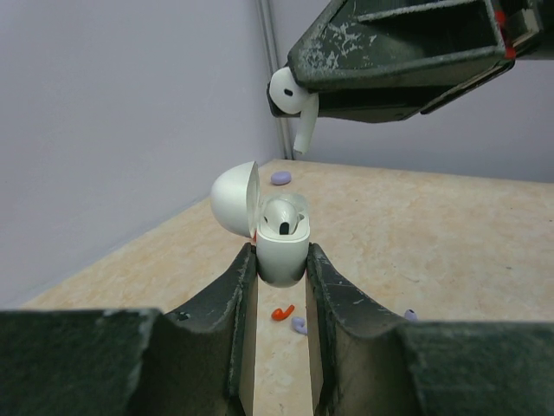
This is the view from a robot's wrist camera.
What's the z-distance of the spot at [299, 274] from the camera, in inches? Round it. Estimated at 5 inches.
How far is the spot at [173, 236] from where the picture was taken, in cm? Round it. Roughly 66 centimeters.
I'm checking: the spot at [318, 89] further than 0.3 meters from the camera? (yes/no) no
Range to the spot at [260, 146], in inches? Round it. Its depth is about 37 inches.
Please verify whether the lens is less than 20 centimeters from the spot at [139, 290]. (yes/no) no
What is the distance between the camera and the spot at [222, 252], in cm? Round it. I'd estimate 58 centimeters.
